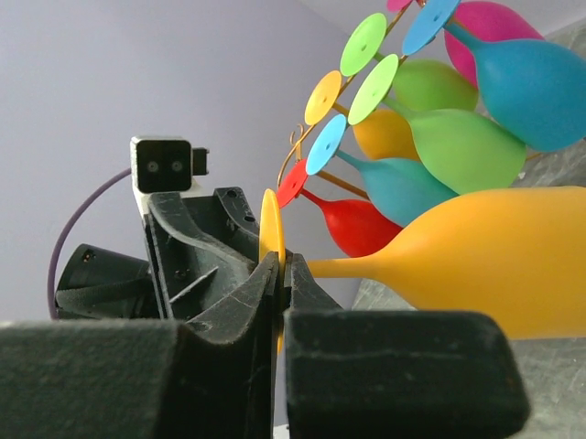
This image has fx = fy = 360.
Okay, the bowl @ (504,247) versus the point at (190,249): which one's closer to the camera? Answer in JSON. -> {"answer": "bowl @ (504,247)"}
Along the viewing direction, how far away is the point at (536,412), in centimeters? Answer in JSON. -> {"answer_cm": 41.3}
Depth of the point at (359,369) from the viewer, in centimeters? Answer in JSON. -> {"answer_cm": 3.1}
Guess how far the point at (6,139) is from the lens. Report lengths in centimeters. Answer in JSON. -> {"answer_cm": 61.3}
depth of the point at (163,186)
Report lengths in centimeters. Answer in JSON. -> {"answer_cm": 27.7}
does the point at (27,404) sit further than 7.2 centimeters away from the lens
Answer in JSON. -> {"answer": false}
